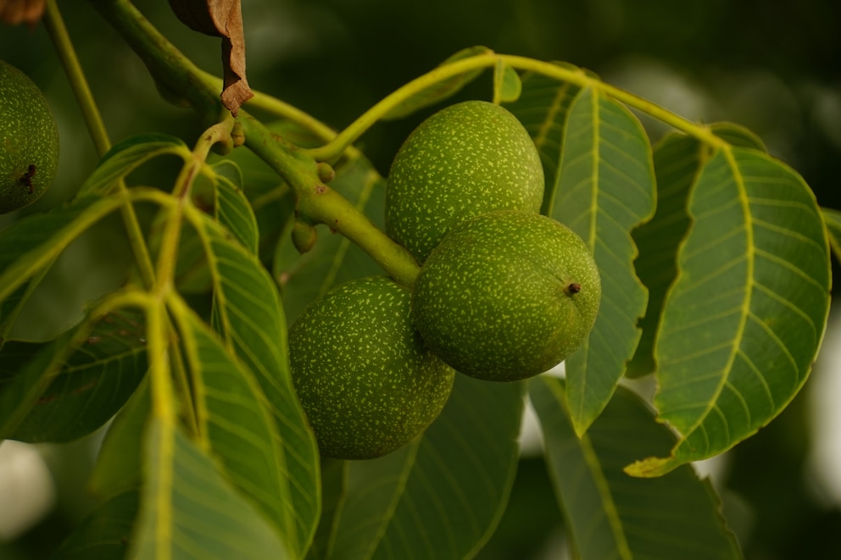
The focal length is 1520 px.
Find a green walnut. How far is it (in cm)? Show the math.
Position in the image: (507, 295)
Opposite edges: (415, 324), (597, 268)
Size in pixels = √((597 − 415)² + (324 − 268)²) = 190 px
Actual size ≈ 4.6 cm
Depth = focal length × actual size / size in pixels = 1520 × 4.6 / 190 = 36.8 cm
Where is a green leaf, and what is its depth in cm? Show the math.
Position in the image: (604, 228)
Opposite edges: (584, 431), (607, 98)
Size in pixels = √((607 − 584)² + (431 − 98)²) = 334 px
Actual size ≈ 9.3 cm
Depth = focal length × actual size / size in pixels = 1520 × 9.3 / 334 = 42.3 cm
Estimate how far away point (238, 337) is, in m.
0.348
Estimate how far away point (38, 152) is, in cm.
40.5
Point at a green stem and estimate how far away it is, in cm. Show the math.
Position in the image: (327, 202)
Opposite edges: (239, 121), (414, 280)
Size in pixels = √((414 − 239)² + (280 − 121)²) = 236 px
Actual size ≈ 6.3 cm
Depth = focal length × actual size / size in pixels = 1520 × 6.3 / 236 = 40.6 cm
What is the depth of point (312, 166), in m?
0.407
